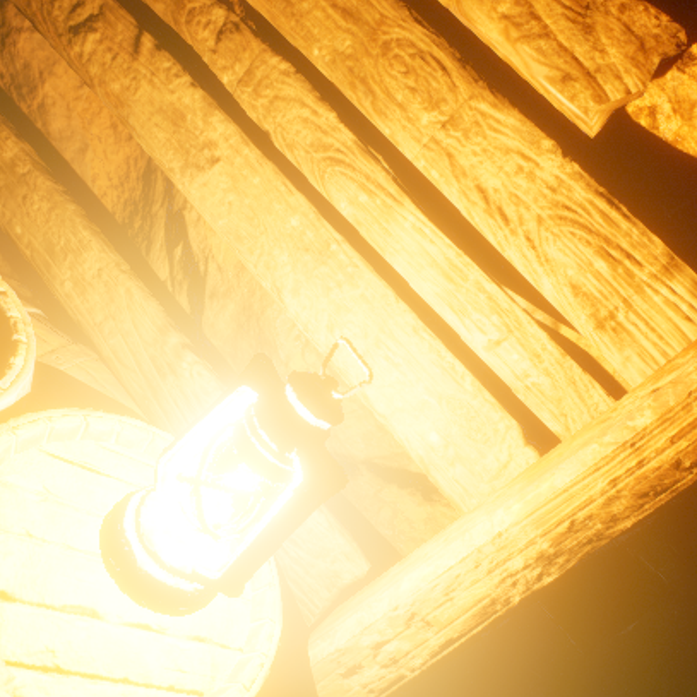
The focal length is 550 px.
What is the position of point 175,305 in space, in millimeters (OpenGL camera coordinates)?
(-672, 166, -2164)

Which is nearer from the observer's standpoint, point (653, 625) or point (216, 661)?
point (216, 661)

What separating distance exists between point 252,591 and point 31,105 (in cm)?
238

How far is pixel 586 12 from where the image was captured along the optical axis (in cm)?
114

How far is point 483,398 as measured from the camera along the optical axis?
1.27 m

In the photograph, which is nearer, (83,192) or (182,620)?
(182,620)

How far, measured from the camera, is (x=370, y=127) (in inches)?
64.4

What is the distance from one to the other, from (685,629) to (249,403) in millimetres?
1359

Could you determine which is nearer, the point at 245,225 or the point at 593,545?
the point at 593,545

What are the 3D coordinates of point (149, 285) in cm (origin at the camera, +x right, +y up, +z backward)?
(-80, 26, -225)

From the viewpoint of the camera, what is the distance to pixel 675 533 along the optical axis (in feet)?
3.75

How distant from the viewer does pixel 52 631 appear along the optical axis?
74cm

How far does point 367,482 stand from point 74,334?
149cm

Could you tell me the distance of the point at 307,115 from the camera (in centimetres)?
140

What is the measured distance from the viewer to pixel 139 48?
1.56 meters

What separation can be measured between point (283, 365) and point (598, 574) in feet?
3.87

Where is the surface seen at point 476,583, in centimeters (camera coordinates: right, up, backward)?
(24, -44, -102)

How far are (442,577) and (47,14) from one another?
1.90 meters

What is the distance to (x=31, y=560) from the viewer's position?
2.60ft

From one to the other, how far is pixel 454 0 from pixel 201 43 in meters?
0.69

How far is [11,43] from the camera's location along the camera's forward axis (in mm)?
2382

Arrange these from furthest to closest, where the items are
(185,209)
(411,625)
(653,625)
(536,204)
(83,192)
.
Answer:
(83,192), (185,209), (653,625), (536,204), (411,625)

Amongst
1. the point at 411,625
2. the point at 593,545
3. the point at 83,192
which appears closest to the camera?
the point at 593,545
